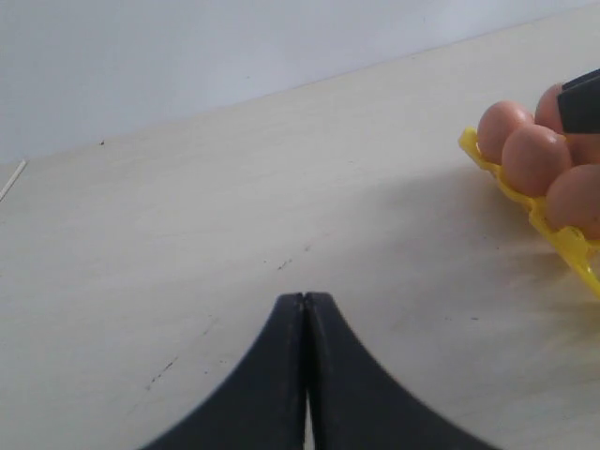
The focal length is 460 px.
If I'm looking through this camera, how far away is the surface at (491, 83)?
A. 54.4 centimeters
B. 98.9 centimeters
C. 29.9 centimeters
A.
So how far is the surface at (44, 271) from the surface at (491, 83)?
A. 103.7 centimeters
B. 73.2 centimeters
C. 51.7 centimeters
C.
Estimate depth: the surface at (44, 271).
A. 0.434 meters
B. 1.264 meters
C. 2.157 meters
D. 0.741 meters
A.
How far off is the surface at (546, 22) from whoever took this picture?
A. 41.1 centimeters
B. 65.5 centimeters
B.
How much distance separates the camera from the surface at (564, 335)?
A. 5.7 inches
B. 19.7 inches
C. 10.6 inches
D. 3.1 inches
C.
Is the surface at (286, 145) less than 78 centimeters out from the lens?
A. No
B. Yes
B.
